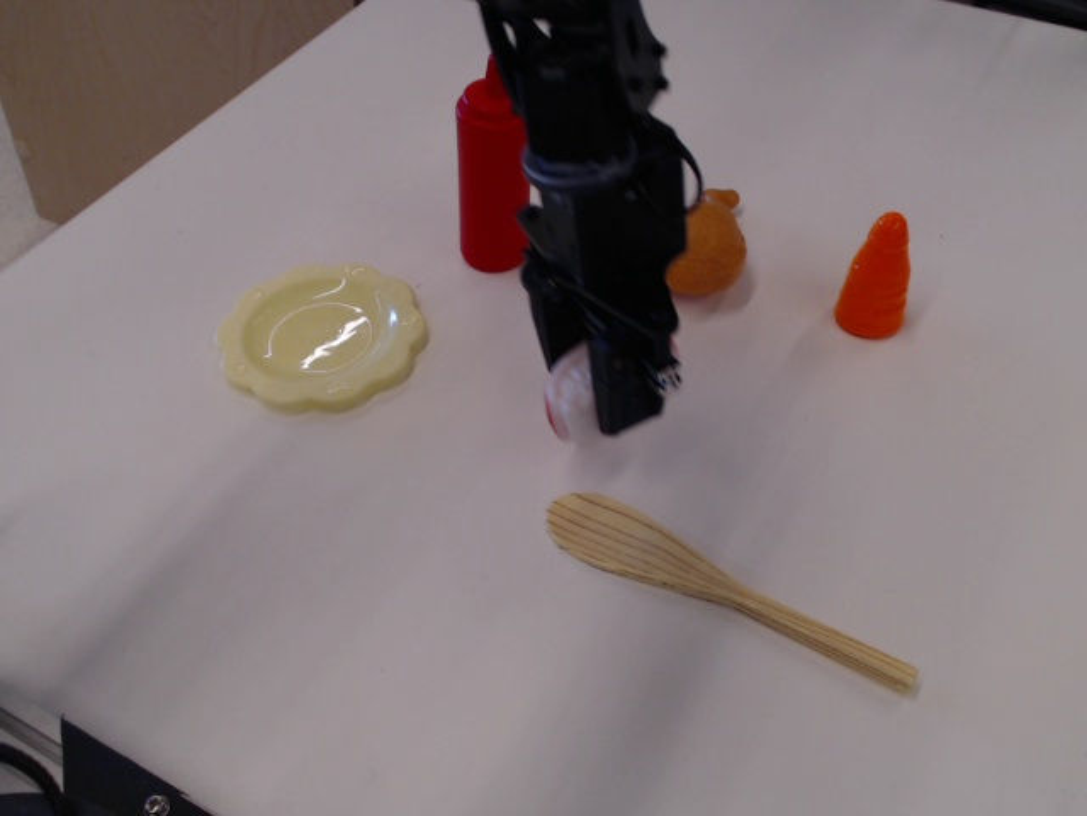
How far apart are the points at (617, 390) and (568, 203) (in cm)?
7.2
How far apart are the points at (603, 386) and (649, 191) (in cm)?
7.3
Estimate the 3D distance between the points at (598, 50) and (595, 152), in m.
0.032
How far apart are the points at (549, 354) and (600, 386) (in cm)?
4.7
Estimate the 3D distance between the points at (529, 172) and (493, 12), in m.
0.053
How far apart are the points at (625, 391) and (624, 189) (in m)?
0.081
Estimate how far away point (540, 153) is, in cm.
34.8
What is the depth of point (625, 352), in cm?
37.3
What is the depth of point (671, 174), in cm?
36.3
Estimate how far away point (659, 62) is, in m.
0.352
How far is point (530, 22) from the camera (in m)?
0.347
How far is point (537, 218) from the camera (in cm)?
41.1
